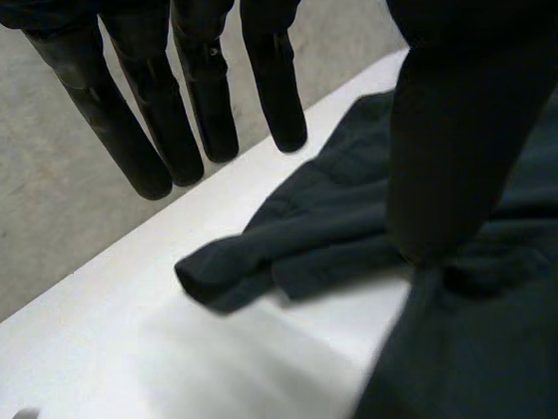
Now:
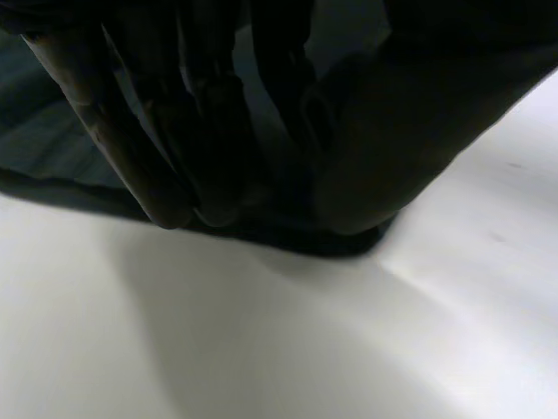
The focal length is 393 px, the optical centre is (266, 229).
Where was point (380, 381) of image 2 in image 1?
out of view
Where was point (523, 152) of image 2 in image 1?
out of view
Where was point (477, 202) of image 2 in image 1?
out of view
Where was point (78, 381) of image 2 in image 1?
out of view
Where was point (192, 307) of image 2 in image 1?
out of view
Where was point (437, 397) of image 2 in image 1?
out of view
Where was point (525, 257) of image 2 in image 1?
out of view
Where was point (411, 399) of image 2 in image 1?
out of view
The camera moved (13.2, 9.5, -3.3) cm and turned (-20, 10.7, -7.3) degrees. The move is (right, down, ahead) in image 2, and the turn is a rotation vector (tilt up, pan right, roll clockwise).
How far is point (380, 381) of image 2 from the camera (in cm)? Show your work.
In image 1: out of view, so can't triangulate
Depth by eye ≈ 15.6 cm
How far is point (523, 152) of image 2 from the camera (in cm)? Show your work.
In image 1: out of view, so can't triangulate
Depth by eye ≈ 20.4 cm
